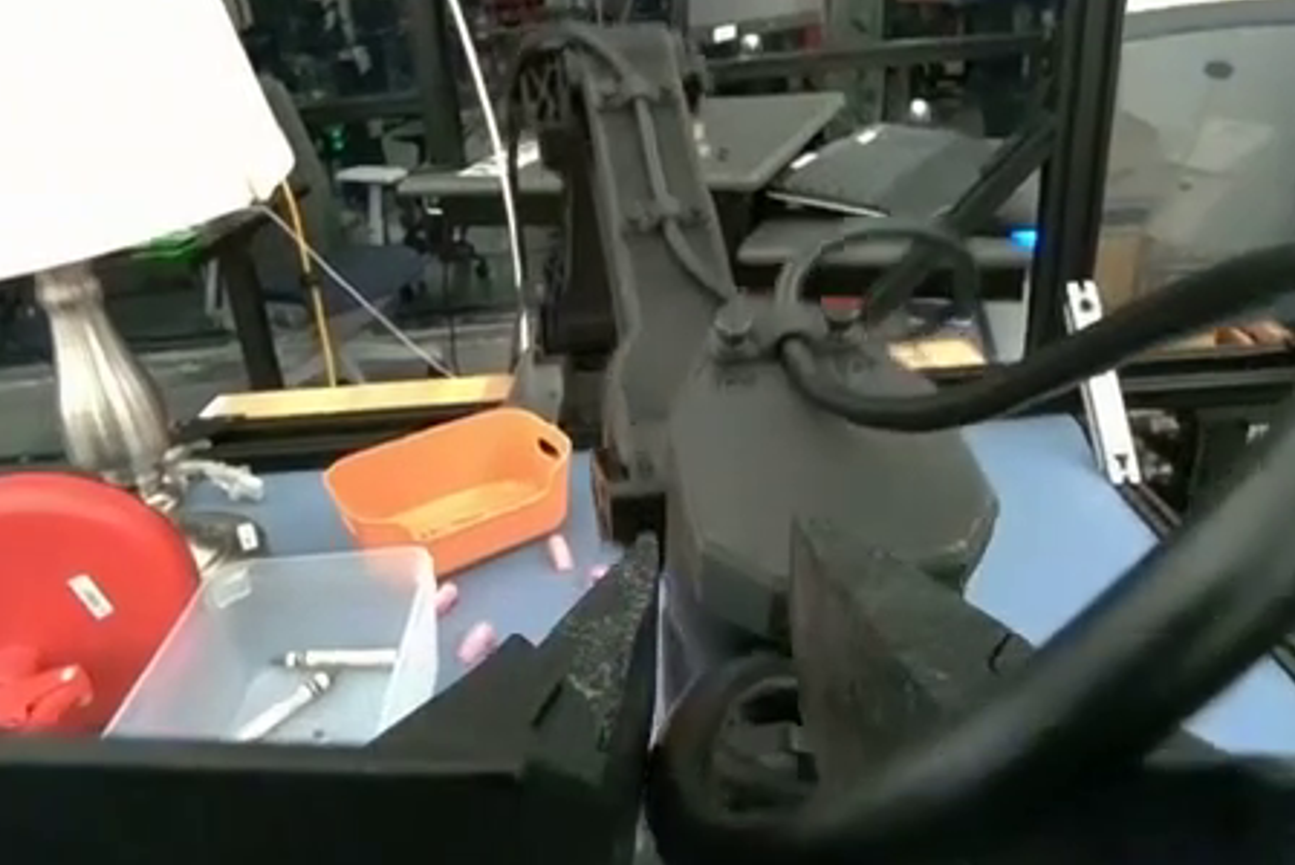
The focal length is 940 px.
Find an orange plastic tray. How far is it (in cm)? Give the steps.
Pixel: (455, 490)
Edge pixels: (350, 531), (567, 459)
Apparent size = √((567 − 350)² + (531 − 459)²) = 229 px
Real size ≈ 15.9 cm
Depth = focal length × real size ÷ apparent size = 940 × 15.9 ÷ 229 = 65.3 cm
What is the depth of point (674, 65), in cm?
38.3
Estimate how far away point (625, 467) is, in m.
0.281
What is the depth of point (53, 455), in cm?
298.1
